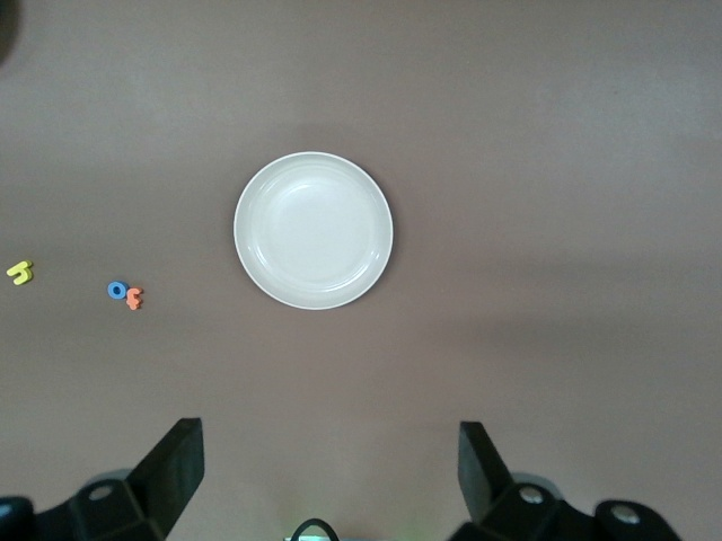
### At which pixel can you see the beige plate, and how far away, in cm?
(314, 229), 56.4 cm

